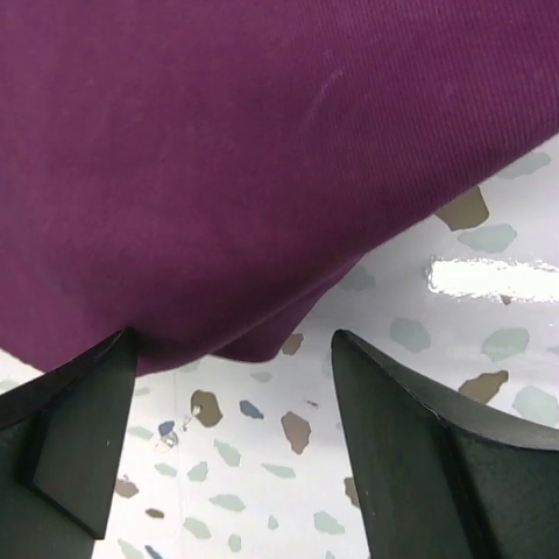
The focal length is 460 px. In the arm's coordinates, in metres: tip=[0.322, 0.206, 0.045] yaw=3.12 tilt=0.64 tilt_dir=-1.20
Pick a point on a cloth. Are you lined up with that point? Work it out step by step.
Cloth: pixel (205, 151)
Spot straight below the gripper: (233, 341)
Error right in the image ≈ 0.002 m
Error up in the image ≈ 0.060 m
Image right, in the arm's axes = (cos(yaw), sin(yaw)) = (cos(3.12), sin(3.12)) = (-1.000, 0.022)
Image up, in the arm's axes = (-sin(yaw), cos(yaw)) = (-0.022, -1.000)
Move = error right × image right + error up × image up = 0.002 × (-1.000, 0.022) + 0.060 × (-0.022, -1.000) = (-0.003, -0.060) m
Goal = tip + move = (0.322, 0.206) + (-0.003, -0.060) = (0.319, 0.146) m
Distance to move = √((-0.003)² + (-0.060)²) = 0.060 m
Lined up (within 0.02 m)? 0.060 ≥ 0.02, so no
